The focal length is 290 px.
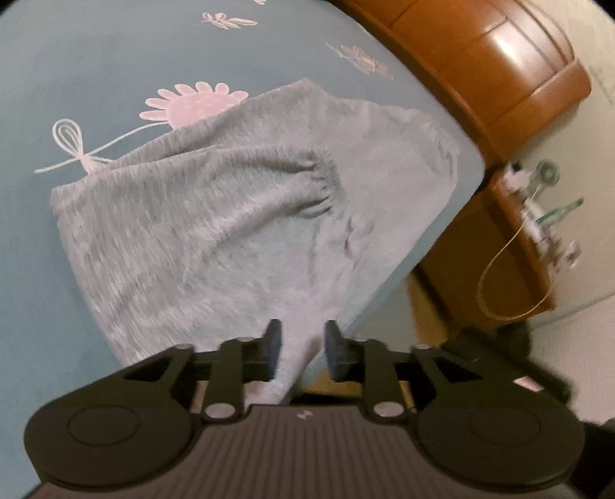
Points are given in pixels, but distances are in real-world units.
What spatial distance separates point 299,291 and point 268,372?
14.2 cm

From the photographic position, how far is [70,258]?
5.99 inches

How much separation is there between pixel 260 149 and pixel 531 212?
101.5cm

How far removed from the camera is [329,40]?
0.58 metres

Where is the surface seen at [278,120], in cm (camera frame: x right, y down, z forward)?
(-3.3, -16.5, 31.5)

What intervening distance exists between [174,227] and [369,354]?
175mm

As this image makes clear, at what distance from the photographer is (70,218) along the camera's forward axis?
15.9cm

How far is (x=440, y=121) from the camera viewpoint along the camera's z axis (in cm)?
71.3

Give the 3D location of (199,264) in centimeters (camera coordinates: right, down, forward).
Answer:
(-7.9, 0.5, 20.3)

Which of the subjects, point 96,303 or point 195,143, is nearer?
point 96,303

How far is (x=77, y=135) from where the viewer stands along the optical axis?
187 mm

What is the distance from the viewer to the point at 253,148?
9.69 inches

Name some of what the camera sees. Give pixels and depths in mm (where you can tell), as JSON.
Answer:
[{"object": "nightstand", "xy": [462, 262], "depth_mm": 902}, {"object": "cable", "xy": [480, 288]}, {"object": "grey sweatpants", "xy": [215, 230], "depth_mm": 219}, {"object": "bottle", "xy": [561, 211]}, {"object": "wooden headboard", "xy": [500, 77], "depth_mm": 639}, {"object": "bed", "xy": [77, 77]}]

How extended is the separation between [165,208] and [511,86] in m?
1.04

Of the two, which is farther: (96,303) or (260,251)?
(260,251)

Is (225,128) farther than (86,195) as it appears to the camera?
Yes

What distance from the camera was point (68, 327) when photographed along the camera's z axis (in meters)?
0.14

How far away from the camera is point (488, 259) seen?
82.7 cm
